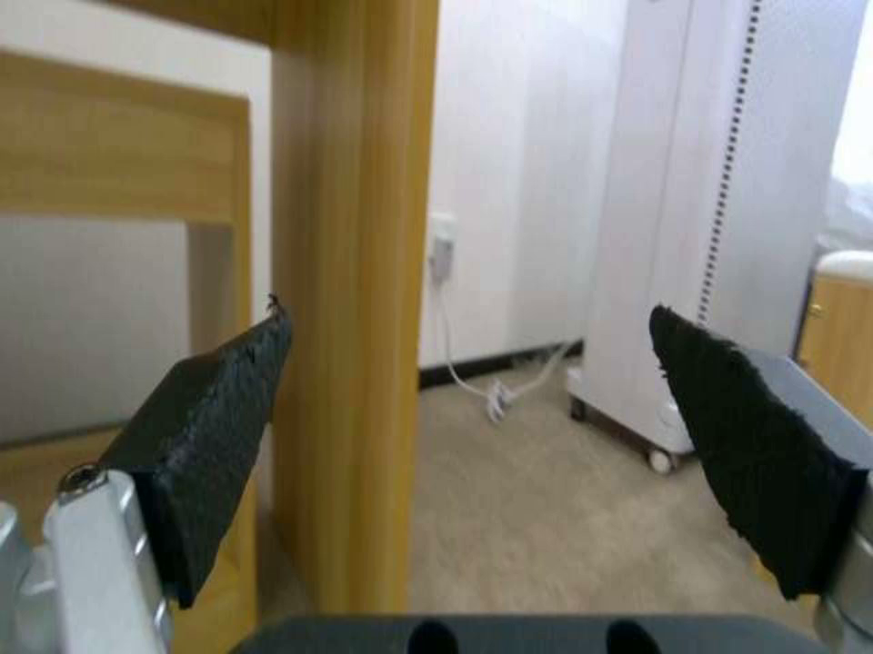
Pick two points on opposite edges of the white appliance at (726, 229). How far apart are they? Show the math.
Real size ≈ 53.9 cm
Endpoints: (603, 209), (814, 244)
Size in pixels = √((814 - 603)² + (244 - 209)²) = 214 px
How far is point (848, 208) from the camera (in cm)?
150.5
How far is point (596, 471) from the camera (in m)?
0.959
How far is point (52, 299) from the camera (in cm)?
74.2
